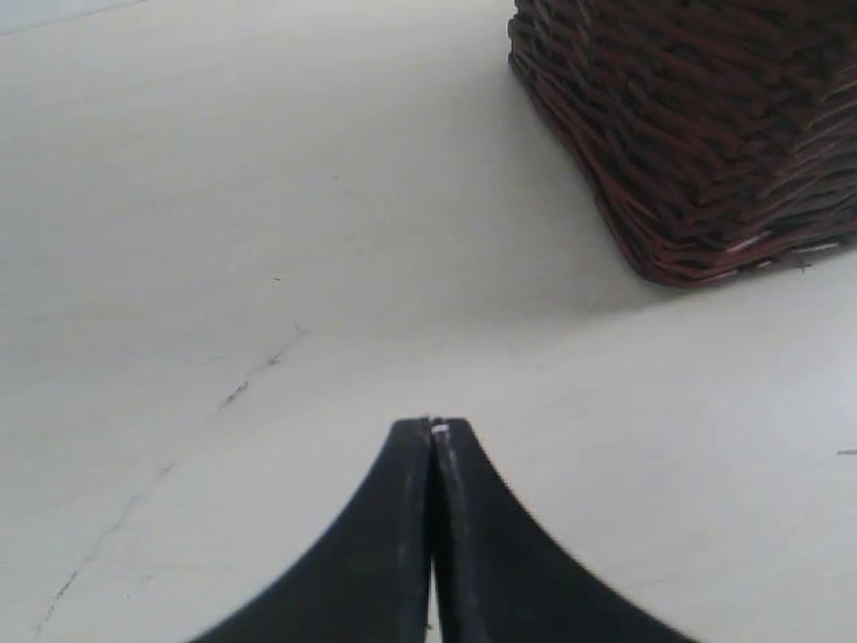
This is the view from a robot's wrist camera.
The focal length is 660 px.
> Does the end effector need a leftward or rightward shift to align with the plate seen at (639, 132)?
Not in this picture.
